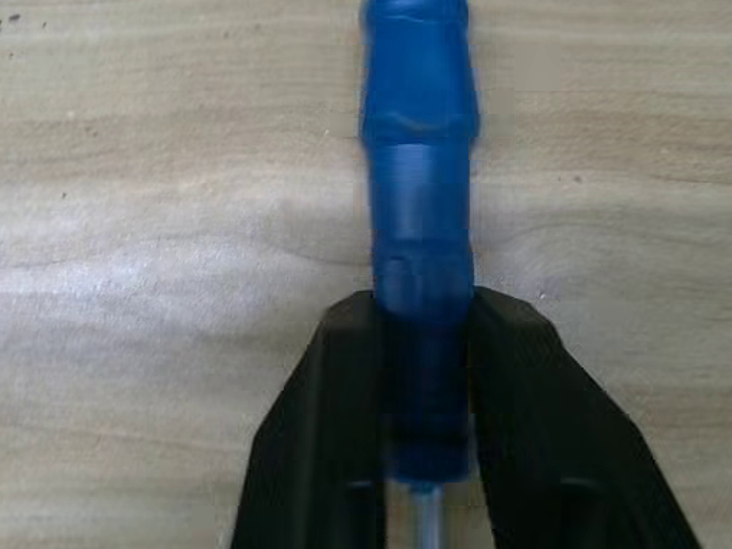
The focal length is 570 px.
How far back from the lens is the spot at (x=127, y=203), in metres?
About 0.11 metres.
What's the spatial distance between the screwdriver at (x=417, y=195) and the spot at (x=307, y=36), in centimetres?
Around 4 centimetres.
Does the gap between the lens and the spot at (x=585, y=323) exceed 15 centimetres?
no
